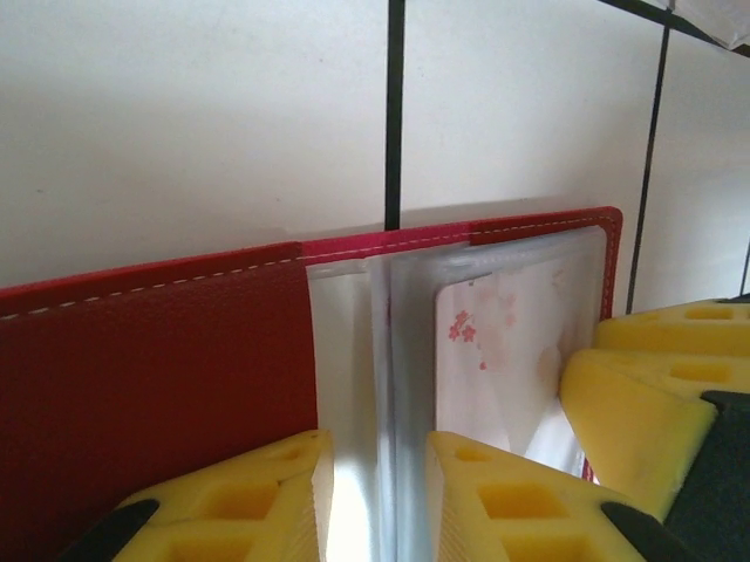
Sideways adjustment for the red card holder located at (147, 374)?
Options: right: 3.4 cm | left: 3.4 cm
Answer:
left: 3.4 cm
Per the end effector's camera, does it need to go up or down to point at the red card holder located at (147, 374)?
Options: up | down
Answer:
up
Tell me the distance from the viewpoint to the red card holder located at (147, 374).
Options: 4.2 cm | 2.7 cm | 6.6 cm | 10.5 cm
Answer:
6.6 cm
